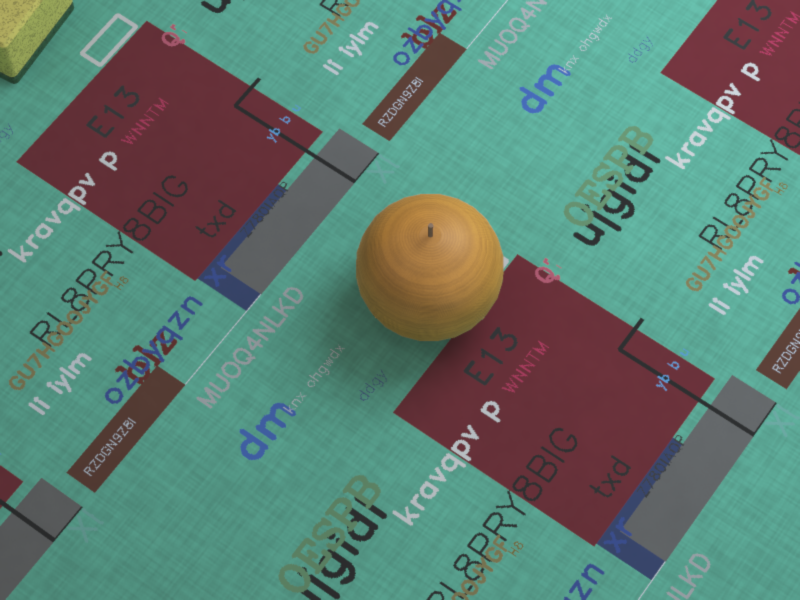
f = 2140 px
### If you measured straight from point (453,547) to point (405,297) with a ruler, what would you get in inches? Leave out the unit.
4.9

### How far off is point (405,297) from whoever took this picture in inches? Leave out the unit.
41.0

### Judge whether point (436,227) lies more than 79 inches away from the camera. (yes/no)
no

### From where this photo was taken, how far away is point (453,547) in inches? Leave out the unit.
41.1

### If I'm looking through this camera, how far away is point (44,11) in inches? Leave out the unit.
45.2

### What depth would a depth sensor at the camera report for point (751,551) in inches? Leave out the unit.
41.1

